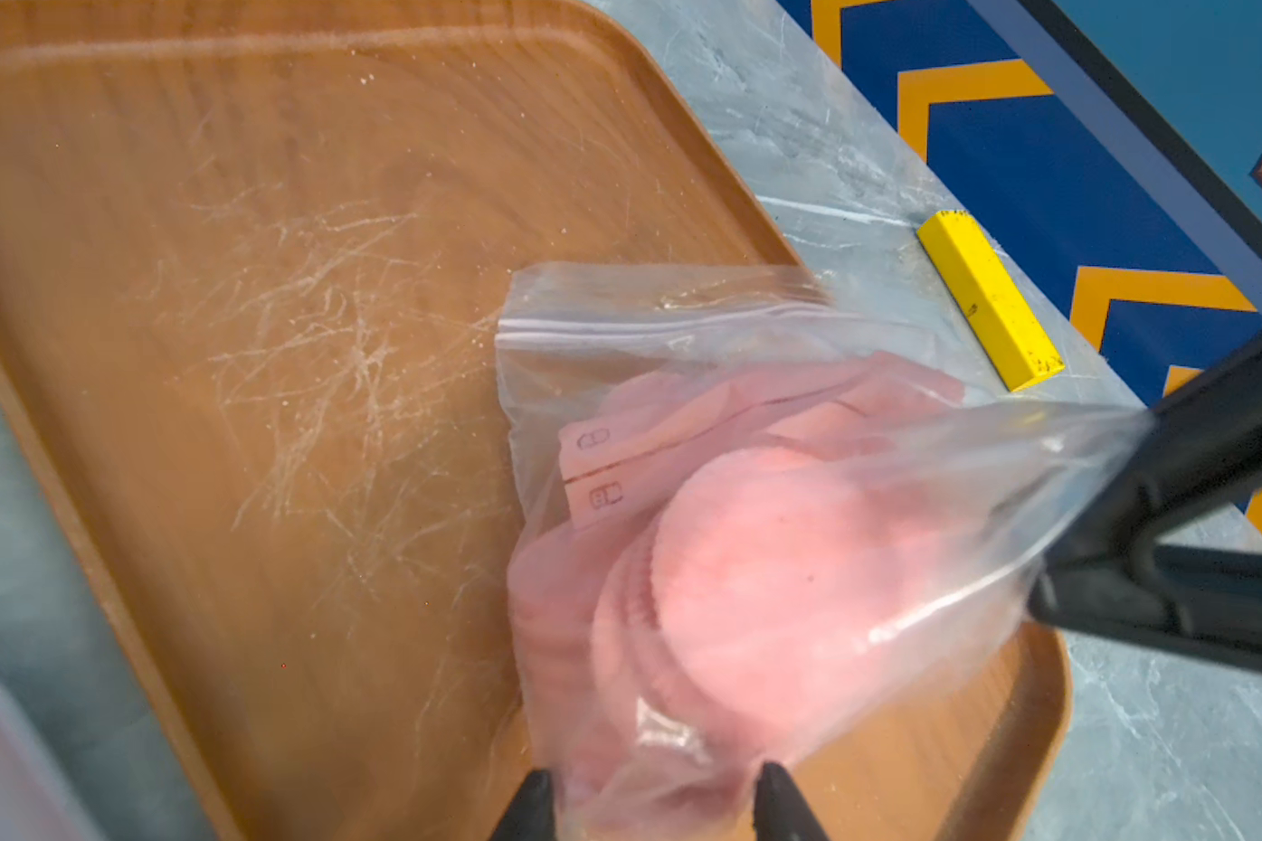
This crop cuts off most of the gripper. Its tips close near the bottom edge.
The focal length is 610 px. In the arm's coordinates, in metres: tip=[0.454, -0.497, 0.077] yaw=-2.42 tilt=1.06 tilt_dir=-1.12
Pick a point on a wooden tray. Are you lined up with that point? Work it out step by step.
Wooden tray: at (185, 296)
Going straight down, the gripper lands at: (659, 798)
Offset right in the picture ~ -0.102 m
Offset up in the picture ~ 0.099 m
Picture right, in the arm's axes = (cos(yaw), sin(yaw)) = (cos(-2.42), sin(-2.42)) = (-0.751, -0.661)
Picture up, in the arm's axes = (-sin(yaw), cos(yaw)) = (0.661, -0.751)
Move = offset right * picture right + offset up * picture up = -0.102 * (-0.751, -0.661) + 0.099 * (0.661, -0.751) = (0.142, -0.007) m
Target = tip + move = (0.454, -0.497) + (0.142, -0.007) = (0.596, -0.504) m
Distance to move = sqrt(0.142**2 + (-0.007)**2) = 0.142 m
Lined up (within 0.02 m)? 0.142 >= 0.02, so no
